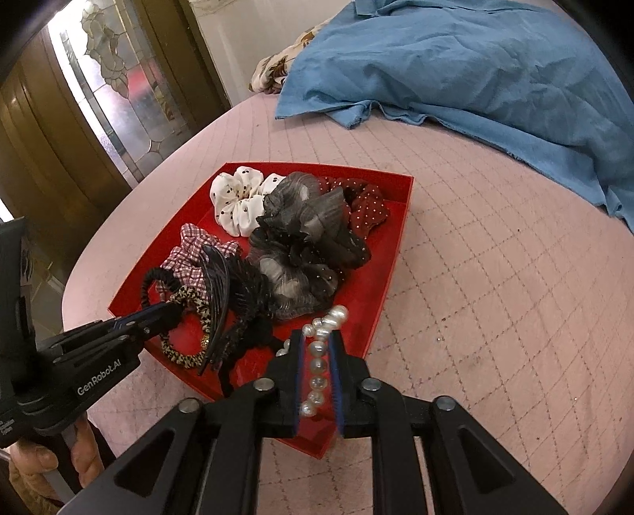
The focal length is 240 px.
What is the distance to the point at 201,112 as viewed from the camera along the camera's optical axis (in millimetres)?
806

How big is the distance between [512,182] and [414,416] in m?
0.331

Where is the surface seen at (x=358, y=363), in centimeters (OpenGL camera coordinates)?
(1.8, -3.6, -9.1)

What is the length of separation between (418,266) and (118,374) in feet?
0.723

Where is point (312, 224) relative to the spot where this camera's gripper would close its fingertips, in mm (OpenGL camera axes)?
(-1, 65, -9)

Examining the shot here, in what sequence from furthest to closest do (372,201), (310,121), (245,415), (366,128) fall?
(310,121) → (366,128) → (372,201) → (245,415)

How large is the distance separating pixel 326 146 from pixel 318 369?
1.064ft

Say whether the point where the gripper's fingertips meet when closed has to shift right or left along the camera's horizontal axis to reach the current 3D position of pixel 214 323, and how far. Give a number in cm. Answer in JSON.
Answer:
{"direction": "left", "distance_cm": 6.9}

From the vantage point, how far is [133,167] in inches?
26.38

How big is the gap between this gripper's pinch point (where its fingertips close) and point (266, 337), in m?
0.047

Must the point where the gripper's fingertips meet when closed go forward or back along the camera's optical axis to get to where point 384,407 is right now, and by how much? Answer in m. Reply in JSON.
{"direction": "back", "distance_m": 0.064}

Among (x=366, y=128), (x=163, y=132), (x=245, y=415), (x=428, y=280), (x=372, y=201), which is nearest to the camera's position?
(x=245, y=415)

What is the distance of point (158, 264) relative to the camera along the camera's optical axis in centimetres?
23.1

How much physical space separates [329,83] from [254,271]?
0.440 m

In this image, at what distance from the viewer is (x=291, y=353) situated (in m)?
0.098

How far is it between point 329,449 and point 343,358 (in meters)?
0.084

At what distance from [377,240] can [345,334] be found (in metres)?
0.090

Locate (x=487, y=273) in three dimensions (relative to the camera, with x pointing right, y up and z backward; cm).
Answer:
(15.1, 0.0, -17.2)

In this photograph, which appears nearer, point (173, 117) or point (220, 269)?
point (220, 269)

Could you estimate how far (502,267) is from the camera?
171 millimetres

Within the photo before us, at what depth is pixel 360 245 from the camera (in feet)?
0.508

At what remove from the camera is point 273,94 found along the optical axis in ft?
1.795

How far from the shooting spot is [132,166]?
0.668m

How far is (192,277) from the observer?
0.188m

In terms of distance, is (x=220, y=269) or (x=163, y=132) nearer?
(x=220, y=269)

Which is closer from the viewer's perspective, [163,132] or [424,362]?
[424,362]

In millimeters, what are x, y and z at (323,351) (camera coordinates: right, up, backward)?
(5, -39, -118)
